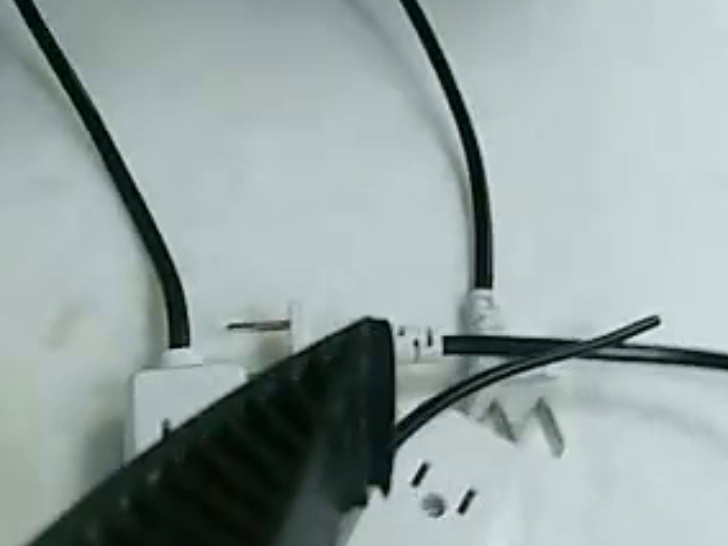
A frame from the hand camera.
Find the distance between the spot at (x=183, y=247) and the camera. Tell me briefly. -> 310 mm, roughly.
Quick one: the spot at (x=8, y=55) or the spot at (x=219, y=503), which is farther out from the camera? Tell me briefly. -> Looks like the spot at (x=8, y=55).
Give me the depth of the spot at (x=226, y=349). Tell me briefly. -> 296 mm, roughly.
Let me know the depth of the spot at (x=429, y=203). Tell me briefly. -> Looks like 330 mm.
